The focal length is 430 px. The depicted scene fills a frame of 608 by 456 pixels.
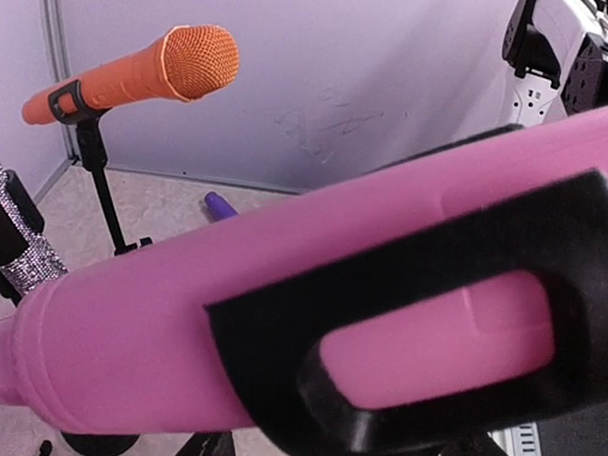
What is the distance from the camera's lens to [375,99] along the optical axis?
703 mm

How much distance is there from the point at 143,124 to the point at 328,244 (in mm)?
834

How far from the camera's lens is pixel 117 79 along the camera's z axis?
257 mm

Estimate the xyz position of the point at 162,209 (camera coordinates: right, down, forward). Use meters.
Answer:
(-0.242, -0.031, 0.703)

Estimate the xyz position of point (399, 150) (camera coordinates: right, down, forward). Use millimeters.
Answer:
(176, -144, 765)

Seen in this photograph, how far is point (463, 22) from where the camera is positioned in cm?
58.8

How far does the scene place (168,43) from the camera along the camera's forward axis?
0.23 metres

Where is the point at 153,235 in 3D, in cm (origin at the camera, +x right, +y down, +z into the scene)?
(-24.3, 1.3, 65.7)

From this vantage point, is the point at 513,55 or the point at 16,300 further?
the point at 513,55

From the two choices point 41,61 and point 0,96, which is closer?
point 0,96

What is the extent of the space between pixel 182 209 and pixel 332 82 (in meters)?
0.33

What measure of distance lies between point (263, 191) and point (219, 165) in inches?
5.05

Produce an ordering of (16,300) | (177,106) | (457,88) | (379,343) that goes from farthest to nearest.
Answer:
(177,106) → (457,88) → (16,300) → (379,343)

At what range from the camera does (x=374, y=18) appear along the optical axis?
1.996ft

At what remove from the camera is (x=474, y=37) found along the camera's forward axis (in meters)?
0.60

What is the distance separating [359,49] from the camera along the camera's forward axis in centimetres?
64.7

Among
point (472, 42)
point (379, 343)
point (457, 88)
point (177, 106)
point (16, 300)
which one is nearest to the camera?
point (379, 343)

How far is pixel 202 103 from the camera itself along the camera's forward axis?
74.7cm

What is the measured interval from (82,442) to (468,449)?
0.47 m

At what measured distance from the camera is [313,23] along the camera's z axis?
625 mm

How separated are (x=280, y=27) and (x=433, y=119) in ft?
1.01

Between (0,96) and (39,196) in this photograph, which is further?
(39,196)
